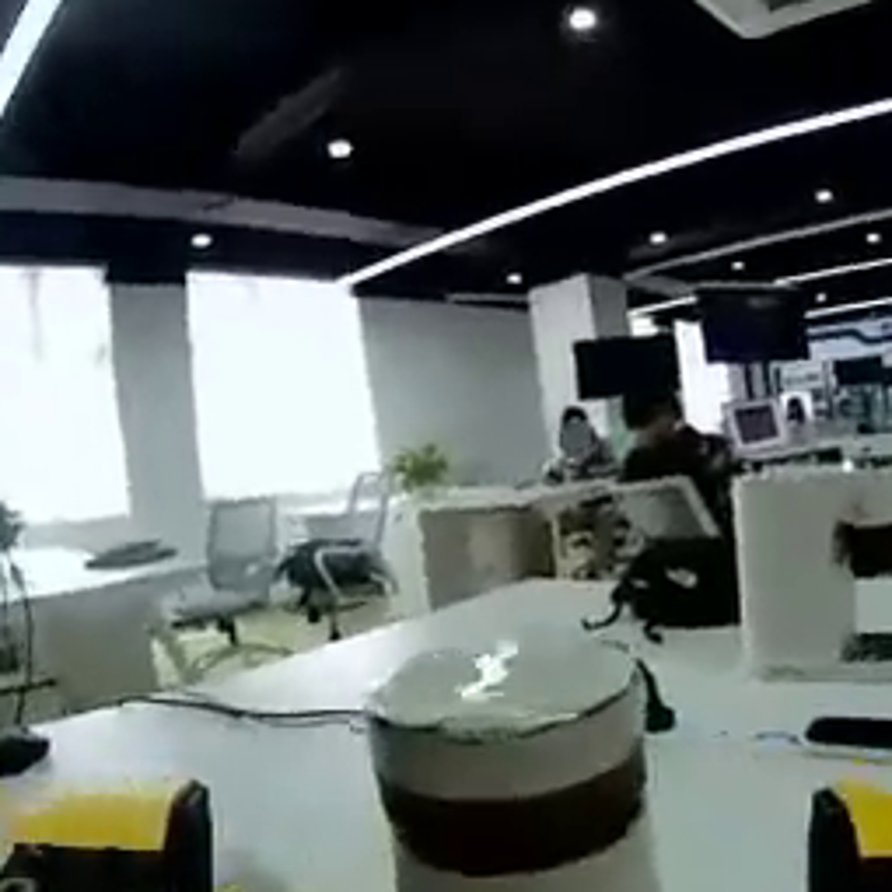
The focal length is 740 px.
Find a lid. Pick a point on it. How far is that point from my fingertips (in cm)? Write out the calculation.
Where the fingertips would meet: pixel (564, 767), depth ≈ 12.8 cm
Lid: pixel (512, 687), depth ≈ 14.6 cm
Ahead = object depth - fingertip depth = 14.6 - 12.8 = 1.8 cm
Right of the fingertips ≈ -0.9 cm
Down from the fingertips ≈ -1.0 cm
Distance = √(ahead² + right² + down²) = √(1.8² + (-0.9)² + (-1.0)²) = 2.2 cm
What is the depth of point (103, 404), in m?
4.529
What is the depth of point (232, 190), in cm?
440.0
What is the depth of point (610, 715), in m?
0.134
